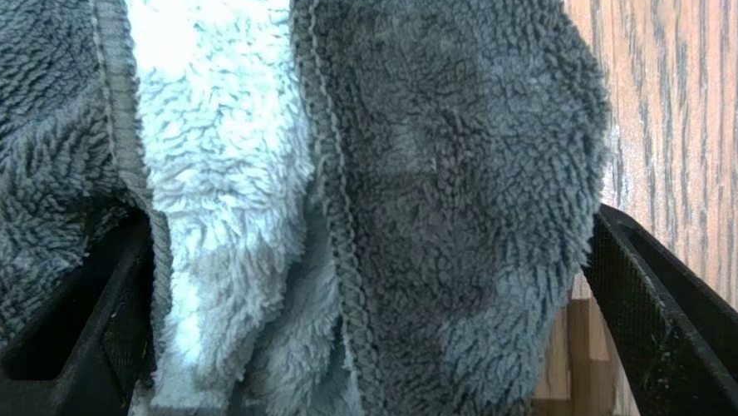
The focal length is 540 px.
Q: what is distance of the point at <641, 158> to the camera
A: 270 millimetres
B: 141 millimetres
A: B
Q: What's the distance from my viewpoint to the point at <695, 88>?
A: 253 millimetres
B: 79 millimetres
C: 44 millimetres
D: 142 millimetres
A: D
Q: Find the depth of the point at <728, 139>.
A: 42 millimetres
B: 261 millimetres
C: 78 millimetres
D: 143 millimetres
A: D
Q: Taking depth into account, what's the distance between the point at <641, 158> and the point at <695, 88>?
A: 22 millimetres.
